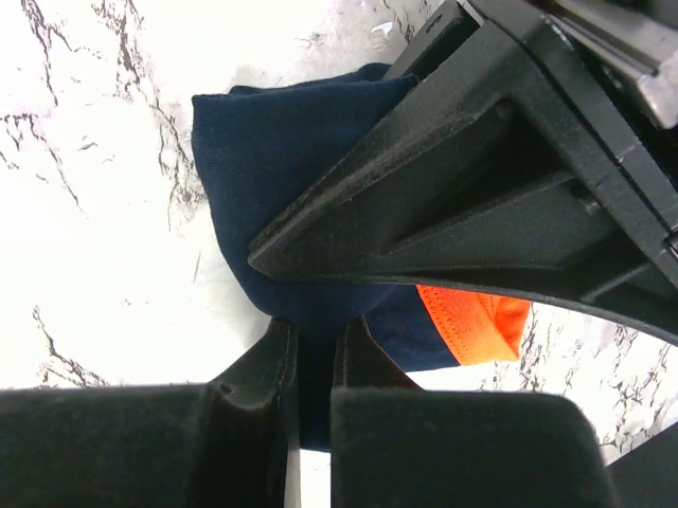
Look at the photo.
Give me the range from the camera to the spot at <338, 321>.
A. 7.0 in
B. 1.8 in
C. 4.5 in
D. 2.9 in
C

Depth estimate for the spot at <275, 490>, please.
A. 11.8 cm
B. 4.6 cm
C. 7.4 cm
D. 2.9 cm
C

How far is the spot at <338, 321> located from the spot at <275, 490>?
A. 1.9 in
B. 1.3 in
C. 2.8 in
A

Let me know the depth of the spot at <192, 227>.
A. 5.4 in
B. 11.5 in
A

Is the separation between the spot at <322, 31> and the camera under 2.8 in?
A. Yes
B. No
B

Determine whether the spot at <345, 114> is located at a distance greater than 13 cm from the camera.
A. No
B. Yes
A

